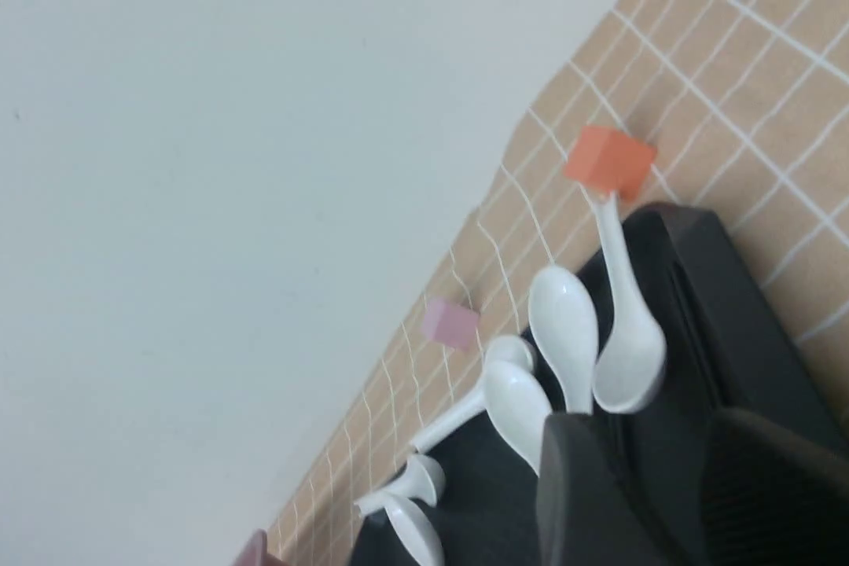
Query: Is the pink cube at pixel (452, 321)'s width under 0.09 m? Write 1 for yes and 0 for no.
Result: 1
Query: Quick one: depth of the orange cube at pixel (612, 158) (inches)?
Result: 16.7 in
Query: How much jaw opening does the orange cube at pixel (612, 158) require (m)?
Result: 0.046 m
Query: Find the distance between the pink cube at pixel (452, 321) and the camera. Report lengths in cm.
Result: 58.1 cm
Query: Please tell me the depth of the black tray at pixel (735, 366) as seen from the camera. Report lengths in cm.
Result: 28.4 cm
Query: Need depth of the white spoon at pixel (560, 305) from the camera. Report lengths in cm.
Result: 42.7 cm
